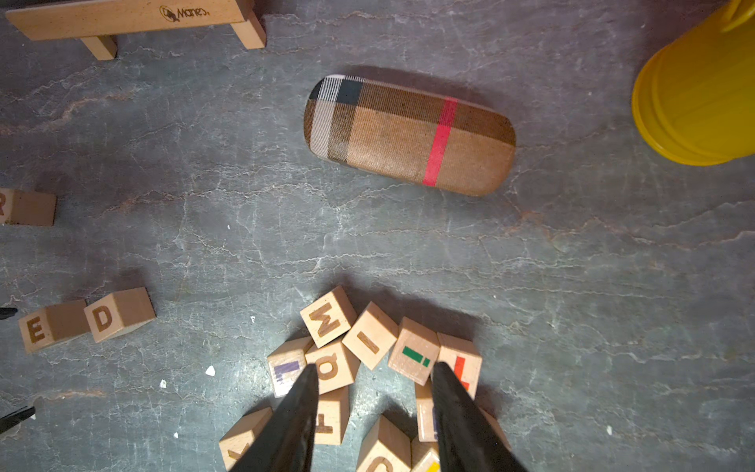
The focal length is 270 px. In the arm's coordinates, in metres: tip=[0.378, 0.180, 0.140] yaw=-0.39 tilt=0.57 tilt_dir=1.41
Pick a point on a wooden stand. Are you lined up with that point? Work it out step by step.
Wooden stand: at (135, 21)
Going straight down, the gripper lands at: (396, 310)
Gap right in the image ≈ -0.198 m
Gap up in the image ≈ 0.211 m
Image right, in the arm's axes = (cos(yaw), sin(yaw)) = (cos(-0.39), sin(-0.39)) = (0.925, -0.380)
Image up, in the arm's axes = (-sin(yaw), cos(yaw)) = (0.380, 0.925)
Move = gap right · image right + gap up · image up = -0.198 · (0.925, -0.380) + 0.211 · (0.380, 0.925) = (-0.103, 0.270) m
Target = tip + move = (0.378, 0.180) + (-0.103, 0.270) = (0.275, 0.450) m
Length of the move = √((-0.103)² + 0.270²) = 0.289 m
Lined up (within 0.02 m)? 0.289 ≥ 0.02, so no
